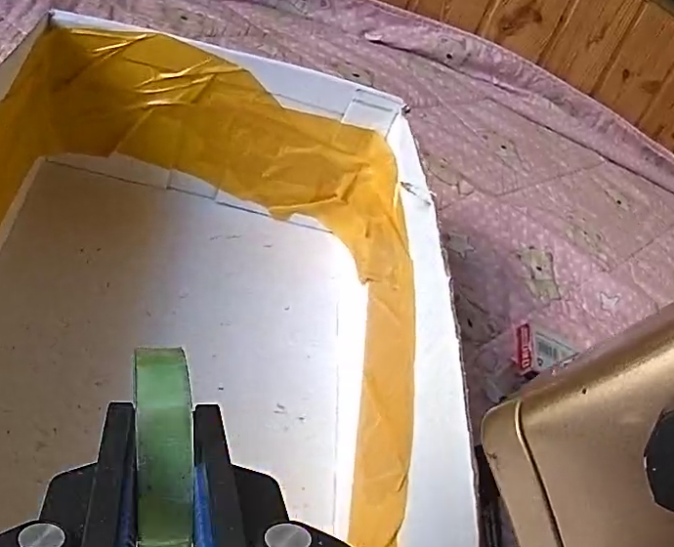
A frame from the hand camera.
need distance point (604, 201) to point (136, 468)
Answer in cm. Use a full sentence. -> The distance from point (604, 201) to point (136, 468) is 68.2 cm.
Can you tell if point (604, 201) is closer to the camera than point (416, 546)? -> no
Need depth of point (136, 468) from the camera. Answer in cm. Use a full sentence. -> The z-distance from the camera to point (136, 468) is 9.8 cm.
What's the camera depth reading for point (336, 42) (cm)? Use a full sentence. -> The picture puts point (336, 42) at a depth of 62.1 cm.
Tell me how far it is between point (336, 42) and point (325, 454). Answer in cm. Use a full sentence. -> The 3D distance between point (336, 42) and point (325, 454) comes to 45.6 cm.
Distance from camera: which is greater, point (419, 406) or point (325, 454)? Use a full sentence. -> Measured from the camera, the farther of point (419, 406) and point (325, 454) is point (325, 454).
